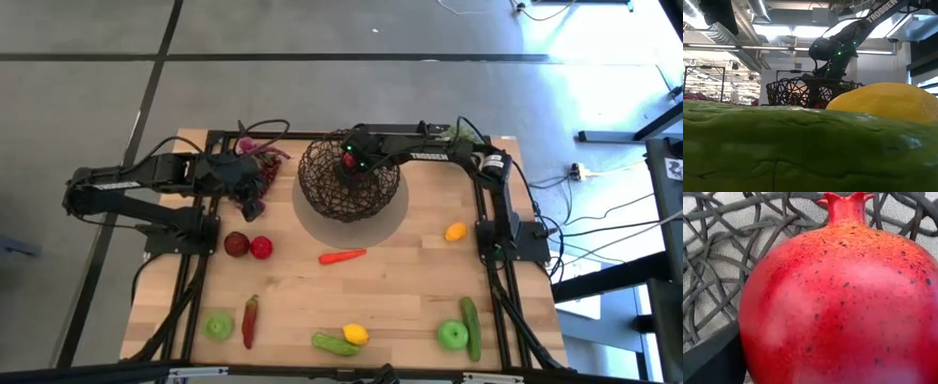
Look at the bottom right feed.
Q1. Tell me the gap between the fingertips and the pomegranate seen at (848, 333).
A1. About 4.2 cm

